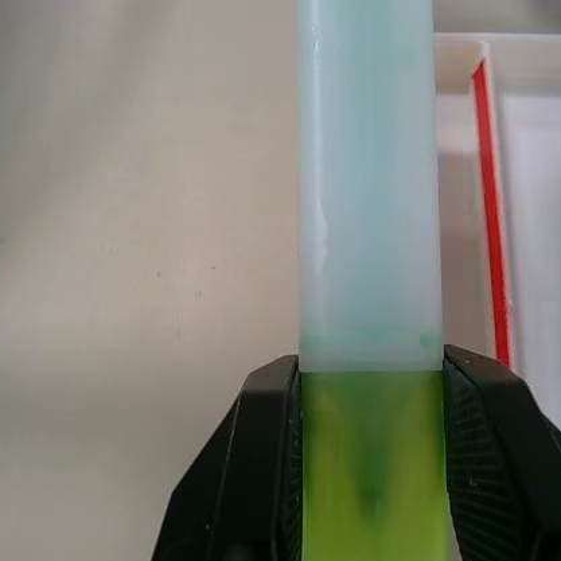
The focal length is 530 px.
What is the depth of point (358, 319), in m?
0.09
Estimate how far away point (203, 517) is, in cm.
6.2
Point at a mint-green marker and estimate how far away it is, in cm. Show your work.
Location: (377, 521)
Opposite edges: (301, 289), (438, 286)
Span in pixels = sqrt((438 - 301)^2 + (289 - 286)^2) = 137 px
Actual span ≈ 2.3 cm
Distance = focal length * actual span / span in pixels = 530 * 2.3 / 137 = 8.9 cm
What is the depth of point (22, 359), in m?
0.15
